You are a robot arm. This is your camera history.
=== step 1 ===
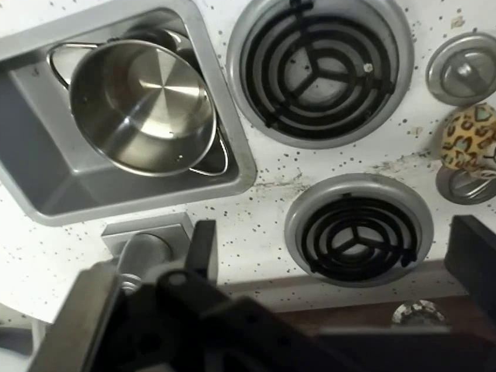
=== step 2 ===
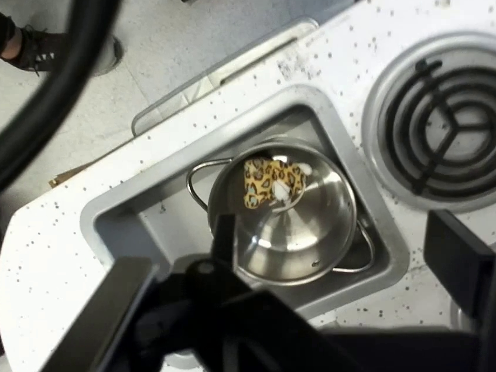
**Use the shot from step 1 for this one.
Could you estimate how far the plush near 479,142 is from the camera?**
11.9 inches

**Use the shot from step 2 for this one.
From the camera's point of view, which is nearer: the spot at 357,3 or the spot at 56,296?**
The spot at 357,3

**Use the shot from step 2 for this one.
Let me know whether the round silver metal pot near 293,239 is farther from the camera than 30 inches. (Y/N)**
N

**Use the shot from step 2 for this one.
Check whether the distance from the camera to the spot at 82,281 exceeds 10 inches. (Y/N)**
Y

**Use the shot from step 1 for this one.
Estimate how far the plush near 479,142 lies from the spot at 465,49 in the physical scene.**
2.6 inches

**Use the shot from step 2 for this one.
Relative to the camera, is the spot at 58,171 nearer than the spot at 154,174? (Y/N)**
N

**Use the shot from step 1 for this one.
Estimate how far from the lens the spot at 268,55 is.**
12.1 inches

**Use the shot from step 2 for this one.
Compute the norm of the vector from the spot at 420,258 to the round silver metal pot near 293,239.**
4.4 inches

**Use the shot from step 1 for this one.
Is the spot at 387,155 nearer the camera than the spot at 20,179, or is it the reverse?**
The spot at 387,155

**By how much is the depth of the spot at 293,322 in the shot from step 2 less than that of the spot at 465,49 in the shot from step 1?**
7.9 inches

